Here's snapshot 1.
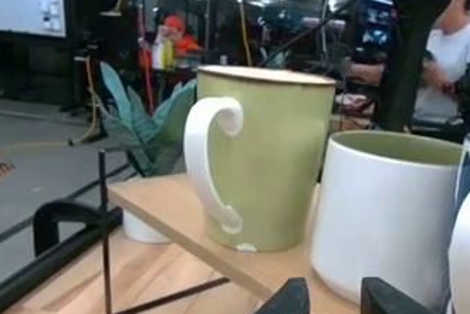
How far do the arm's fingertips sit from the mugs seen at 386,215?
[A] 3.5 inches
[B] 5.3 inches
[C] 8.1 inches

B

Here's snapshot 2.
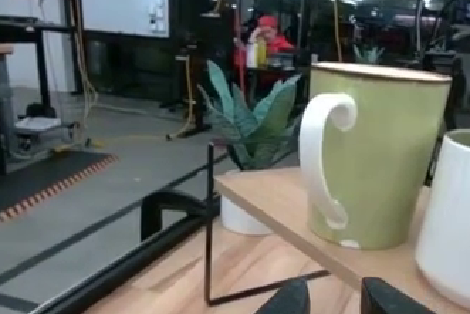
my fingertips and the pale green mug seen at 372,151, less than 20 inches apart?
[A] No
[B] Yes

B

